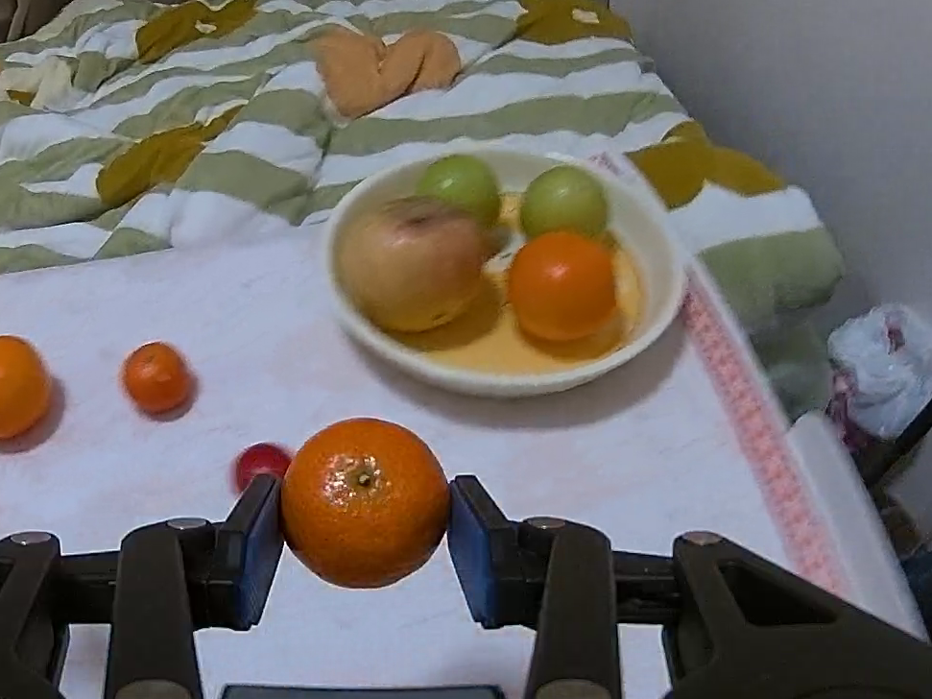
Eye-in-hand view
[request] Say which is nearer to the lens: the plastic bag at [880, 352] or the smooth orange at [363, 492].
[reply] The smooth orange
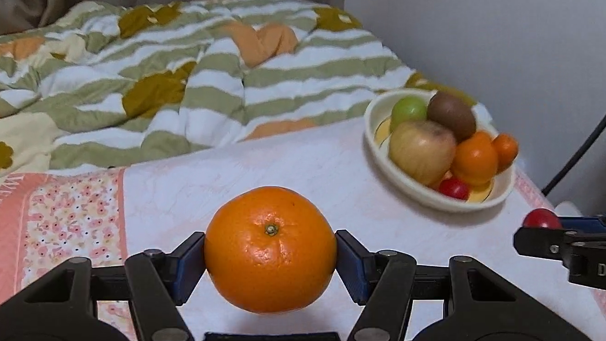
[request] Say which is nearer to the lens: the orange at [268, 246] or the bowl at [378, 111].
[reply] The orange
